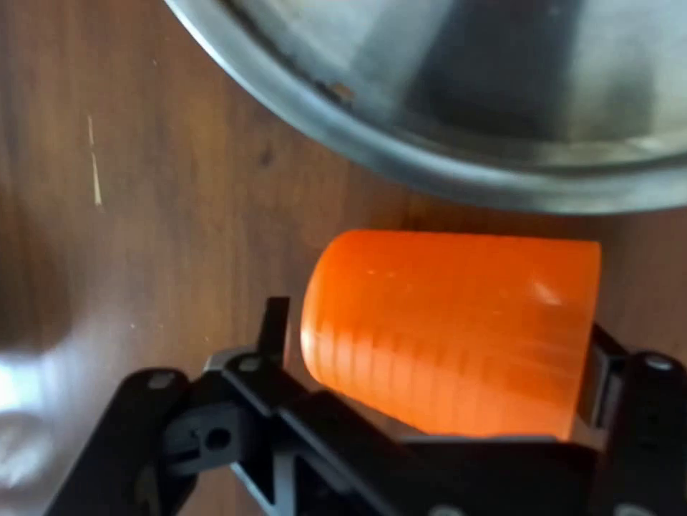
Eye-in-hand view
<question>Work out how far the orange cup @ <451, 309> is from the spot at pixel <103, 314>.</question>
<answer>19.4 centimeters</answer>
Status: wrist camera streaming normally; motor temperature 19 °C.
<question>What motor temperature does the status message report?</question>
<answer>19 °C</answer>
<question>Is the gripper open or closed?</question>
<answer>The gripper is open, with its jaws spread wide apart.</answer>
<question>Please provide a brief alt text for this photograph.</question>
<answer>Robot gripper at work above a wooden surface</answer>
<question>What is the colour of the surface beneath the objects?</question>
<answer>Brown</answer>
